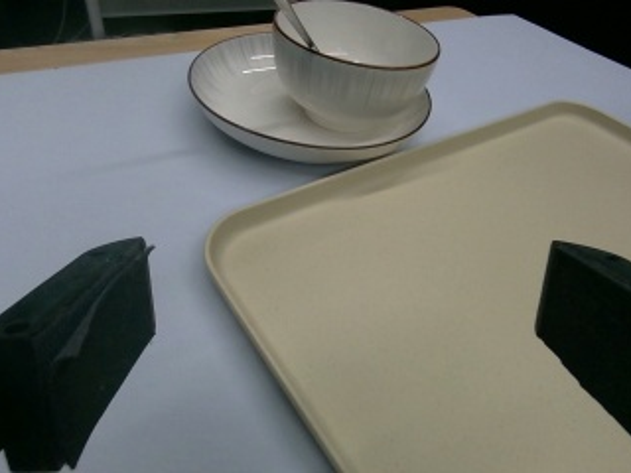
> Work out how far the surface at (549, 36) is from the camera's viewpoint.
around 569 mm
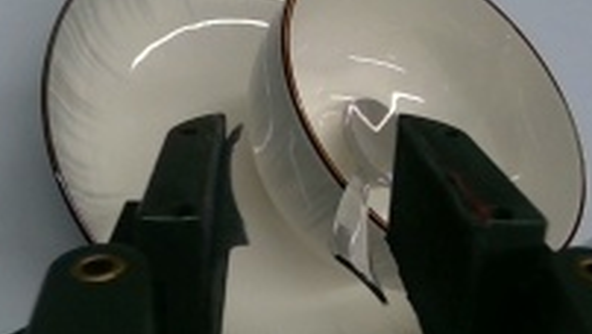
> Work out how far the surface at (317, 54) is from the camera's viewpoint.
around 216 mm
